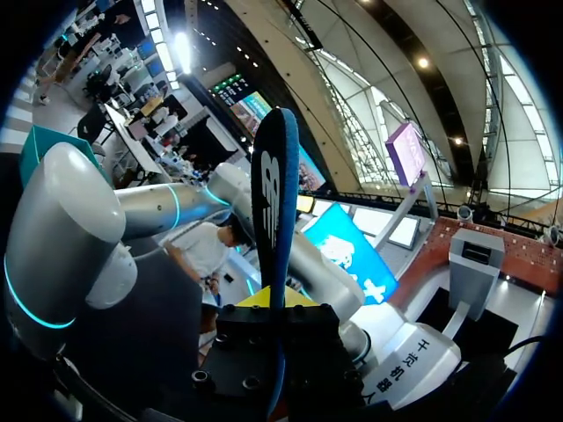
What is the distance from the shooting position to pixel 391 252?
98.08 inches

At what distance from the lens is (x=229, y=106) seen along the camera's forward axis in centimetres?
605.0

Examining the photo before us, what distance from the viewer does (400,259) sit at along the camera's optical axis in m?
2.229

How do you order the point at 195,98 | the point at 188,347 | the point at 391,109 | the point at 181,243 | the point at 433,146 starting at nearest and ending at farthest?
the point at 188,347 < the point at 181,243 < the point at 433,146 < the point at 391,109 < the point at 195,98

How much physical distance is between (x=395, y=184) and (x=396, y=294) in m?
3.438

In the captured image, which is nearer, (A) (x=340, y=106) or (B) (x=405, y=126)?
(B) (x=405, y=126)

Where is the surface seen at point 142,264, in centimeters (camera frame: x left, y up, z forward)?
(57.8, -20.6, 61.1)

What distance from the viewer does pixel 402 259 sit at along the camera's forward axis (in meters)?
2.203

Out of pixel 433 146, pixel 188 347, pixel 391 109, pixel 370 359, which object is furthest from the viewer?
pixel 391 109

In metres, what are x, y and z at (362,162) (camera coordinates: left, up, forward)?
(-2.766, 1.776, 5.600)

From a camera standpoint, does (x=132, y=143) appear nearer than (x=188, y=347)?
No

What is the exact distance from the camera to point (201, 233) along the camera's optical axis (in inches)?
55.21

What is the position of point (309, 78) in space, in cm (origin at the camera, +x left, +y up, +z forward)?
(-101.4, 473.7, 512.0)

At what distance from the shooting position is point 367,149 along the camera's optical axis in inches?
208.45

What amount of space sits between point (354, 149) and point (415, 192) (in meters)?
4.405

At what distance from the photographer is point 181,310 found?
2.057 ft

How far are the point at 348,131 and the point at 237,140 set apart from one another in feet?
13.275

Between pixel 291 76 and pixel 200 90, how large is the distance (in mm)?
3576

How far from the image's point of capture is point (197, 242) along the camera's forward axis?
1.387 m

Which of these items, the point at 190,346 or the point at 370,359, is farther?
the point at 190,346

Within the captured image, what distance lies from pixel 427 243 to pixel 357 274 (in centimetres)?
161.6

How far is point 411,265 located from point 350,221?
1.504 meters

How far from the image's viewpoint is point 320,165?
6675mm
